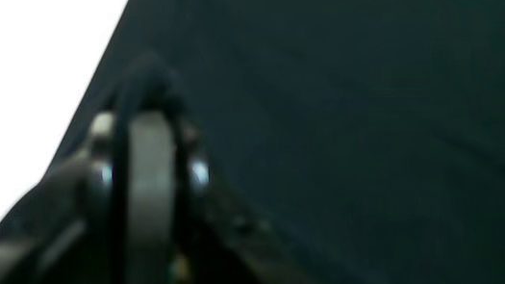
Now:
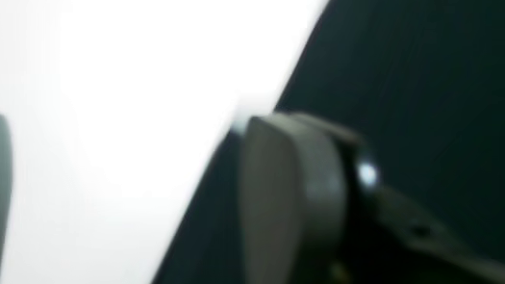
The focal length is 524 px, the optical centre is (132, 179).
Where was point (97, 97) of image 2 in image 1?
out of view
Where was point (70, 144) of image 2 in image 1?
out of view
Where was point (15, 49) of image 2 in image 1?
out of view
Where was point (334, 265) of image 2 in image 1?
on the gripper
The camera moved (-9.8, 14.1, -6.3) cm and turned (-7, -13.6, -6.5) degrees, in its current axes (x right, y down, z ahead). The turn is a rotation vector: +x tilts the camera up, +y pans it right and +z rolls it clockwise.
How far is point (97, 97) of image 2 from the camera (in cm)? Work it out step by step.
In image 1: out of view, so can't triangulate
Depth by eye ≈ 23.0 cm
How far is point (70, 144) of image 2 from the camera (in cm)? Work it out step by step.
In image 1: out of view, so can't triangulate
Depth by eye ≈ 22.4 cm
